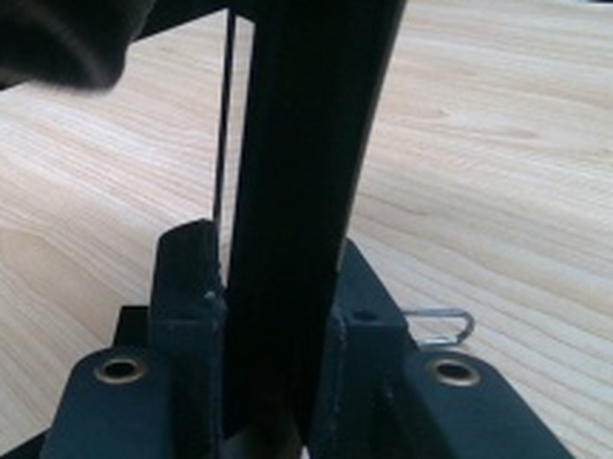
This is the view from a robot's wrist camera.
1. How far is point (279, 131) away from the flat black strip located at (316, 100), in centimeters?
0.5
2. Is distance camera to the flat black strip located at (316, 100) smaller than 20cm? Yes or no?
yes
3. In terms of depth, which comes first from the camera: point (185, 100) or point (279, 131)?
point (279, 131)
